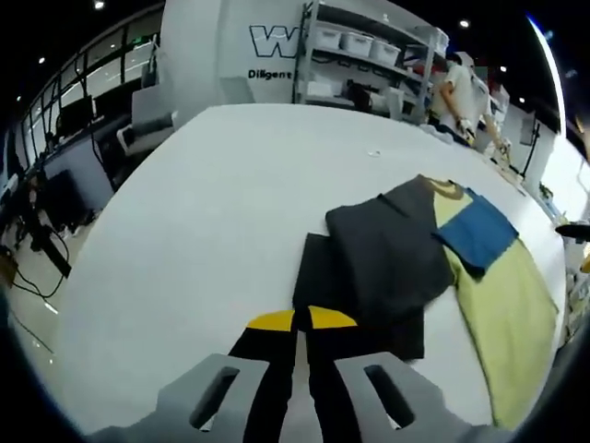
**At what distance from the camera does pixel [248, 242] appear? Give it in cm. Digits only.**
16.8

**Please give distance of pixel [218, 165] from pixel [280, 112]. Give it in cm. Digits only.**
45.5

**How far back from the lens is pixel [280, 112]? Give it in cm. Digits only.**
60.8

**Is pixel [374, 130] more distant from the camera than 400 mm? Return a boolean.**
true

